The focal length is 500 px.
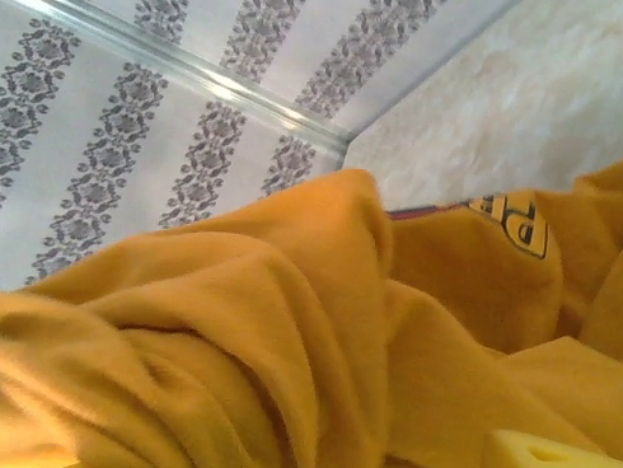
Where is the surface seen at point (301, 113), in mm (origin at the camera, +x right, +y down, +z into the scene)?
(-15, -206, 880)

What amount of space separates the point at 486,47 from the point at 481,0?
0.240ft

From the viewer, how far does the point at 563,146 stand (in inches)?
13.68

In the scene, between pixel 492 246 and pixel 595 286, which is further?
pixel 595 286

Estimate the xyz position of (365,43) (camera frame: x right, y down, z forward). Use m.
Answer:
(0.073, -0.253, 0.681)

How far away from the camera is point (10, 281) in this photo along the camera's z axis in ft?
2.304

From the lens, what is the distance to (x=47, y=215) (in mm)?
735

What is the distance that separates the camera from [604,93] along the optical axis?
0.329m

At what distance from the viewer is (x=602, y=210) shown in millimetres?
243

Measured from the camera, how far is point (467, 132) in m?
0.485

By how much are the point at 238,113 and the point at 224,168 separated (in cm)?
10.0

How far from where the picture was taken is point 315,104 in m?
0.850

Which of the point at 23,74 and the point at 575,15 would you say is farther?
the point at 23,74

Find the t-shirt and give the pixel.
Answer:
(317,375)

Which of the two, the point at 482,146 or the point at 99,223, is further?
the point at 99,223

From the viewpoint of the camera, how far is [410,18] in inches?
24.16

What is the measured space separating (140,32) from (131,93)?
93 mm

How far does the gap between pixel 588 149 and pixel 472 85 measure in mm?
215
